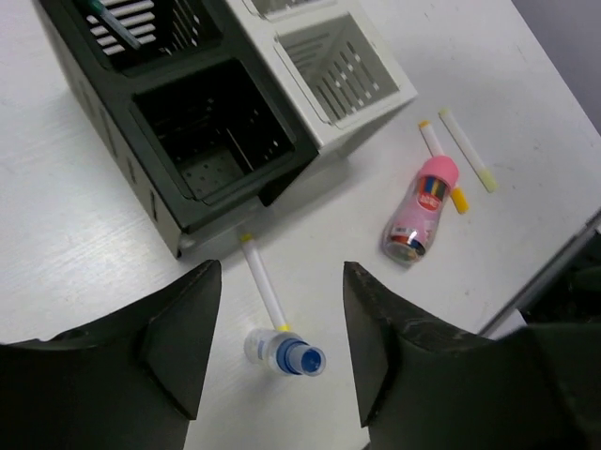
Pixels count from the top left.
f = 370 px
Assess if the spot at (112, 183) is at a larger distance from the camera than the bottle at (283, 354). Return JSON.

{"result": true}

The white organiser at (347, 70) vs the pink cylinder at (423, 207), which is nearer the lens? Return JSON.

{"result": "white organiser"}

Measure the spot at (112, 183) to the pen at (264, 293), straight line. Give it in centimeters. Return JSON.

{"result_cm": 17.1}

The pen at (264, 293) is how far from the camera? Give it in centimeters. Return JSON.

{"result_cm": 34.9}

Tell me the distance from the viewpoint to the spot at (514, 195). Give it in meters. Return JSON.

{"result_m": 0.487}

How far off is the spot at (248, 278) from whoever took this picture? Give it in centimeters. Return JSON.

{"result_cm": 35.0}

